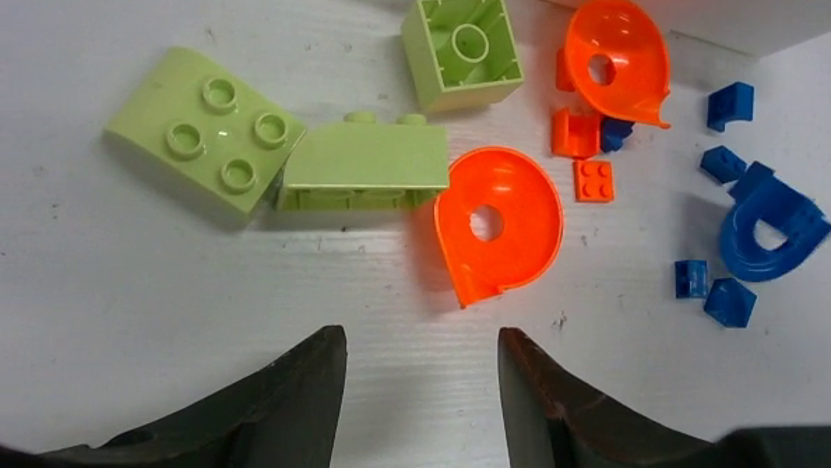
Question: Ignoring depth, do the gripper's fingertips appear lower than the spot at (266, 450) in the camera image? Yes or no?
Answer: no

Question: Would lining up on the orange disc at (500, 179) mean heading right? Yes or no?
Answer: yes

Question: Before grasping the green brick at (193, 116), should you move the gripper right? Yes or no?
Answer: no

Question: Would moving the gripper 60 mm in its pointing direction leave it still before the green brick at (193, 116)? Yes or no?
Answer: no

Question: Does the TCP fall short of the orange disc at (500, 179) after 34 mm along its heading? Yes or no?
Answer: yes

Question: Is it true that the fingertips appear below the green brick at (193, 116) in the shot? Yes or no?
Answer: yes

